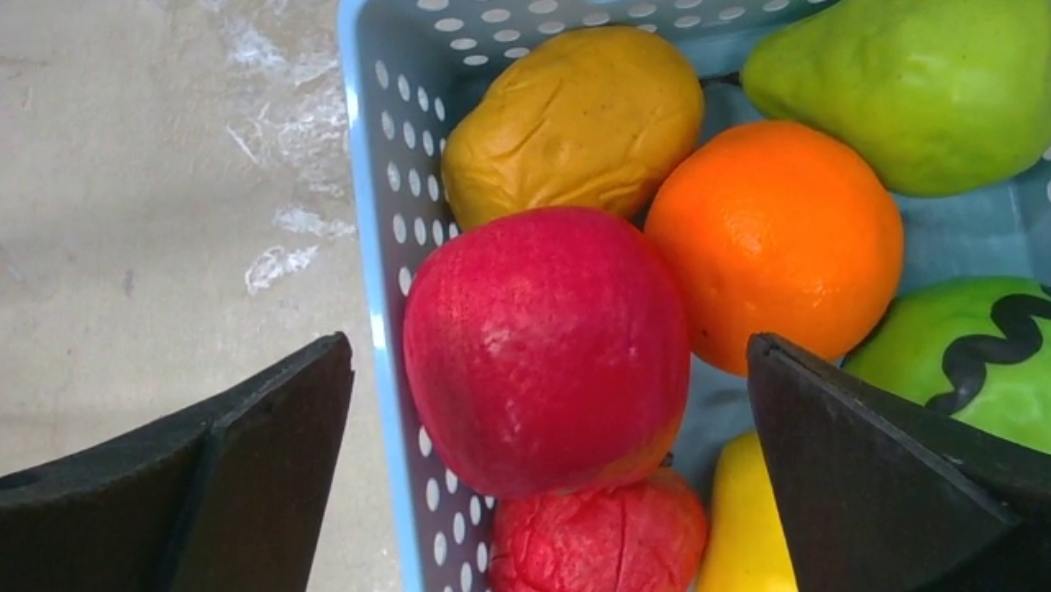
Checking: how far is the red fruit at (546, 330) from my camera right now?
That's 6.3 in.

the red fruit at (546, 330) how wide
Just about 2.7 in.

